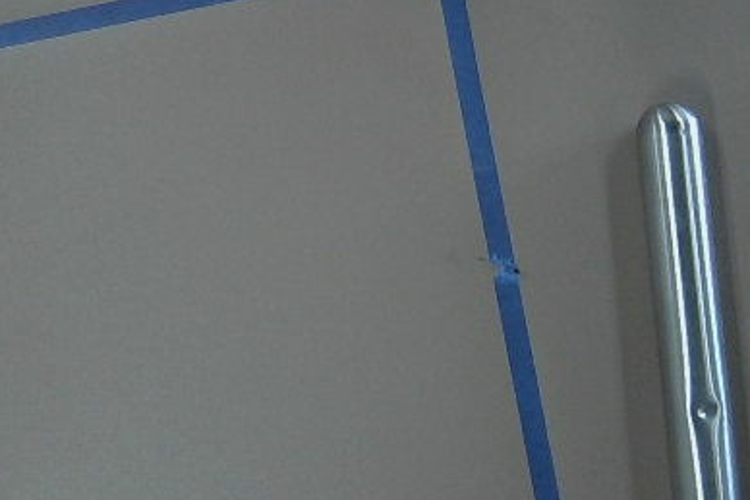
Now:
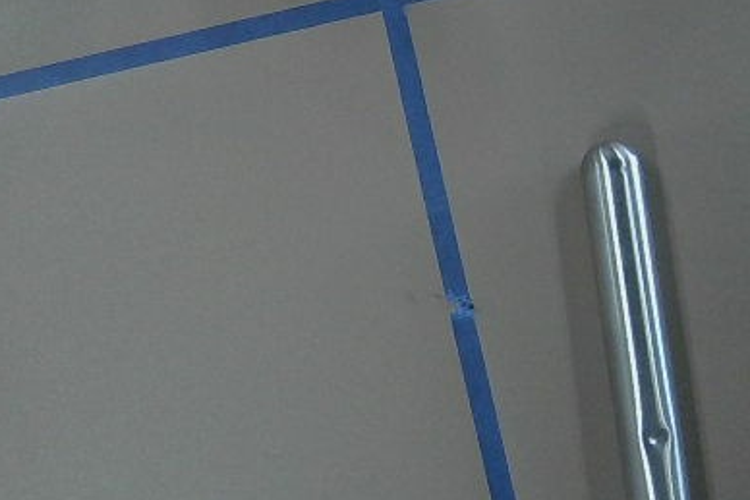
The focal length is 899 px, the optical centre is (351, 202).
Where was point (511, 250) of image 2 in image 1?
[559, 213]
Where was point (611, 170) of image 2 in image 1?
[669, 133]
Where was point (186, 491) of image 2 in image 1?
[216, 450]
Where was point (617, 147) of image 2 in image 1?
[676, 109]
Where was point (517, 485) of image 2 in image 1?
[556, 455]
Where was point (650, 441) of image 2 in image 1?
[698, 414]
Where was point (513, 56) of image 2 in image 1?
[569, 12]
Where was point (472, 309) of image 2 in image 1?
[517, 274]
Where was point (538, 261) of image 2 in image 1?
[587, 226]
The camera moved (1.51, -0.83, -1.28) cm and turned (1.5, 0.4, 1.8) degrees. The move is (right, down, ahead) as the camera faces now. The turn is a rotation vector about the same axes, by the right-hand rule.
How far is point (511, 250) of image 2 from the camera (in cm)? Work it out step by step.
Same point in image 1: (559, 213)
Lens distortion: small
With the camera's turn undone = (559, 213) rotated by (-1.5, -0.4, -1.8) degrees = (553, 230)
Shift in x = 553 - 511 = 42 px
Pixels from centre = 553 - 351 = 202 px
Depth = (focal length * move right - pixels from centre * move ahead) / shift = (899 * 1.51 - 202 * (-1.28)) / 42 = (1357.49 - (-258.56)) / 42 = 1616.05 / 42 = 38.5 cm
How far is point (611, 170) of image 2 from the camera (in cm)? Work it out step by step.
Same point in image 1: (669, 133)
Lens distortion: small
With the camera's turn undone = (669, 133) rotated by (-1.5, -0.4, -1.8) degrees = (659, 147)
Shift in x = 659 - 611 = 48 px
Pixels from centre = 659 - 351 = 308 px
Depth = (focal length * move right - pixels from centre * move ahead) / shift = (899 * 1.51 - 308 * (-1.28)) / 48 = (1357.49 - (-394.24)) / 48 = 1751.73 / 48 = 36.5 cm
